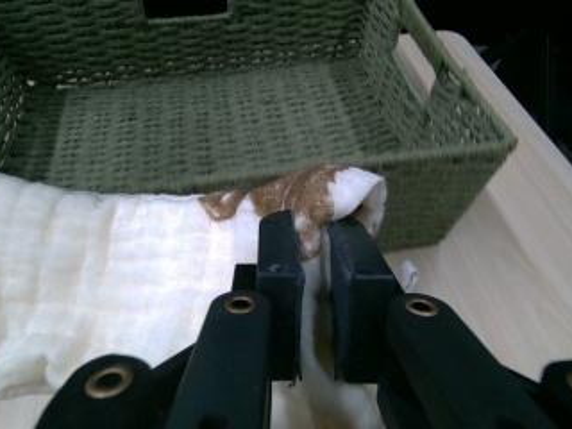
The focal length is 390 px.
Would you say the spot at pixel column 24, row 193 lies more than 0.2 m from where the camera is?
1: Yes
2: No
2
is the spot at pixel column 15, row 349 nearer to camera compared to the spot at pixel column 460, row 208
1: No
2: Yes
2
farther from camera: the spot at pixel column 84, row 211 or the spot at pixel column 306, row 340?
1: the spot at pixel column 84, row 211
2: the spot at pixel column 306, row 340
1
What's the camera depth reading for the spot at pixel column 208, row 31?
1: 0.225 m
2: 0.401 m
2
